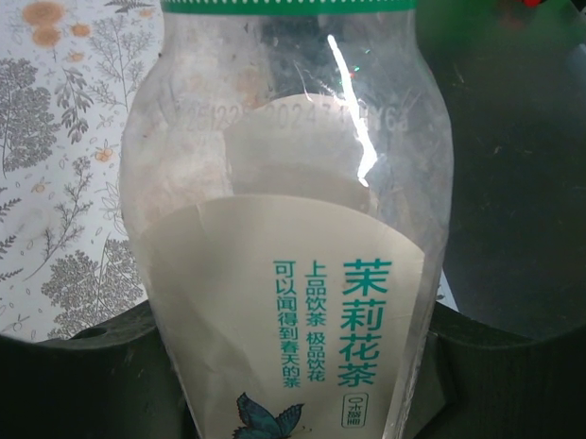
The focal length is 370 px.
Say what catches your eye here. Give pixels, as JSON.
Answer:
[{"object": "clear bottle", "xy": [287, 208]}]

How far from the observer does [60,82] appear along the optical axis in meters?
0.412

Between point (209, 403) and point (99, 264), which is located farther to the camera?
point (99, 264)

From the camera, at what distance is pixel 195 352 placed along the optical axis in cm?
7.1

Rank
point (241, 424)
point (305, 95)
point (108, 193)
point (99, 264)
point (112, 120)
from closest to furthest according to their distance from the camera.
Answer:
point (305, 95), point (241, 424), point (99, 264), point (108, 193), point (112, 120)

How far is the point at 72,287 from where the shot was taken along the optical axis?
32.3 centimetres

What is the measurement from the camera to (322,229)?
0.184ft

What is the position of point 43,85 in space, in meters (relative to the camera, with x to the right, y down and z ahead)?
(-0.280, -0.150, 0.409)

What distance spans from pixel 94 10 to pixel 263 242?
21.55 inches

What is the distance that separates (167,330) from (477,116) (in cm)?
48.2

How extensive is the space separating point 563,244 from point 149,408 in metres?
0.452

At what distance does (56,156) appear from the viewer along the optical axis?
37.4cm

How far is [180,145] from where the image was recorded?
6.1 cm

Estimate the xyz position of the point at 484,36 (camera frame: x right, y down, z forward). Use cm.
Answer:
(27.3, -26.1, 52.1)

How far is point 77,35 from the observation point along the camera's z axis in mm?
445

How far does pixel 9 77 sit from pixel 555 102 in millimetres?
663

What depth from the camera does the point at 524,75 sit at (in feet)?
1.624

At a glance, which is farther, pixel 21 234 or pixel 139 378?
pixel 21 234
